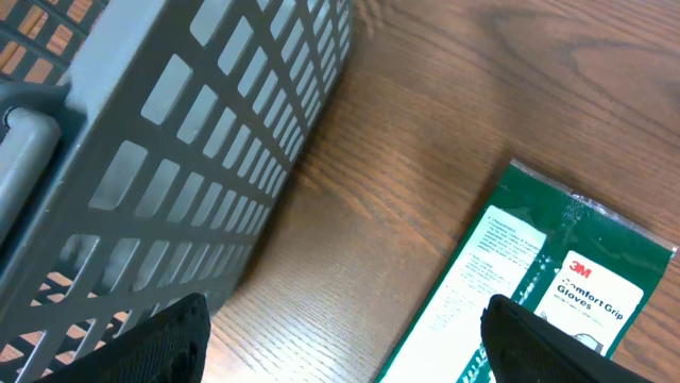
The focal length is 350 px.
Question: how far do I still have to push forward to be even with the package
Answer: In the gripper's forward direction, the gap from the tips to the package measures 15.9 cm.

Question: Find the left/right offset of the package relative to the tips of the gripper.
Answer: For the fingers to line up with the package, the hand should shift 17.0 cm to the right.

